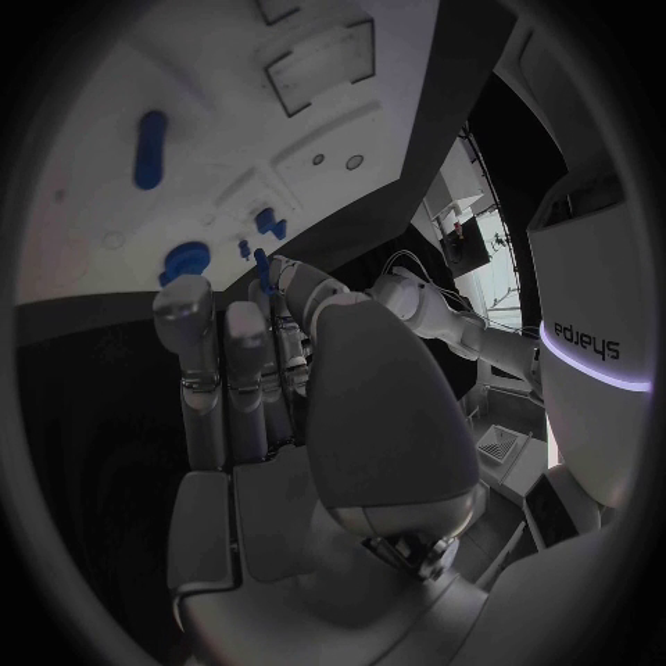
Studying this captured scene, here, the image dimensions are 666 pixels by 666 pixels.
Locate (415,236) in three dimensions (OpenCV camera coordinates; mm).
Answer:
(709, -624, 1348)

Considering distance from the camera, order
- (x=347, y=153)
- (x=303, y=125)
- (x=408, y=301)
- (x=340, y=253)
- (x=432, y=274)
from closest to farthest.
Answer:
(x=303, y=125)
(x=347, y=153)
(x=408, y=301)
(x=340, y=253)
(x=432, y=274)

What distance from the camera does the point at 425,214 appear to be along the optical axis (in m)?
1.42

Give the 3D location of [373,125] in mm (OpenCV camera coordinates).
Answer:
(46, -166, 140)

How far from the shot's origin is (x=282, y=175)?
16.4 cm

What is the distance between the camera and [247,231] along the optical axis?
0.22 meters

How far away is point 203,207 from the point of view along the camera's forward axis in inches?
5.63

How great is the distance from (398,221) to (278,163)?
0.45 metres

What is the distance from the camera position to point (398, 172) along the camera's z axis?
249mm

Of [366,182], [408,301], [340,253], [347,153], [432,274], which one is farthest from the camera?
[432,274]

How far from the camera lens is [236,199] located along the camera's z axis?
16.1 cm

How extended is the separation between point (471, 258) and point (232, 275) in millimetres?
1841

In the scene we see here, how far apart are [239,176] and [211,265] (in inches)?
5.95

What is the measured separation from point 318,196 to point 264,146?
0.376ft

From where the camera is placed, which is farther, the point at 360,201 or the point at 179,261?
the point at 360,201

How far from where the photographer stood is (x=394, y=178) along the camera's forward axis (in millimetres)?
261

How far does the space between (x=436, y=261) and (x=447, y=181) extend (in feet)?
1.83

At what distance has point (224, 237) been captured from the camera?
20.6cm

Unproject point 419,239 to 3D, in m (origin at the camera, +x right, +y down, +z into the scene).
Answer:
(0.752, -0.613, 1.359)

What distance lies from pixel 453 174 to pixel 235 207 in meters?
1.77

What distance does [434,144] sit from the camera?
0.20 meters

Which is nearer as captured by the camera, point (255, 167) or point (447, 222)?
point (255, 167)
